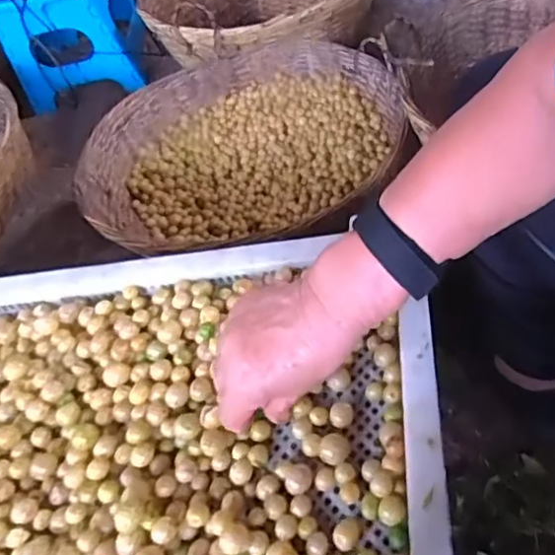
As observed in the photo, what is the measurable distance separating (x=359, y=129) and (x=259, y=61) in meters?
0.260

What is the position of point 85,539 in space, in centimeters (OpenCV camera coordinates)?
(-11.7, 16.7, 46.8)

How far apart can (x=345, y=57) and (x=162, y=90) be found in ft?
1.086

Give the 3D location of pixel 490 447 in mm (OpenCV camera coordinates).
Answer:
(265, 203, 702)

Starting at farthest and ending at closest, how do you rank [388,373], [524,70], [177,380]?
[177,380], [388,373], [524,70]

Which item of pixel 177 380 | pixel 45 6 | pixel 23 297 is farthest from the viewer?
pixel 45 6

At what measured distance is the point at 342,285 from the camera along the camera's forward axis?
15.14 inches

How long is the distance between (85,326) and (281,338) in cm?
23.5

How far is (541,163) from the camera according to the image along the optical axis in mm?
321

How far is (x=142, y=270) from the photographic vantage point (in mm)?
564

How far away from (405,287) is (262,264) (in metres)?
0.191

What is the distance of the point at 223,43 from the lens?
104.3cm

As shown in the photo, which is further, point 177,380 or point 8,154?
point 8,154

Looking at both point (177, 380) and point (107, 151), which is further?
point (107, 151)

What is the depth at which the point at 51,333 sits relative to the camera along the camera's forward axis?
1.844 feet

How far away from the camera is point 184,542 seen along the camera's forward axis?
0.456m

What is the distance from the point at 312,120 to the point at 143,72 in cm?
51.8

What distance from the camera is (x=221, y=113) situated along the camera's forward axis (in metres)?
1.072

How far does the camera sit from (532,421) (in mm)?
692

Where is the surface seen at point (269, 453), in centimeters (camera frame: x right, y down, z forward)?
(0.2, 12.6, 47.5)

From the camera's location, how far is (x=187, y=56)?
1146mm

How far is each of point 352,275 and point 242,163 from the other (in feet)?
2.199

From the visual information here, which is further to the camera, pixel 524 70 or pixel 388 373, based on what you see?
pixel 388 373
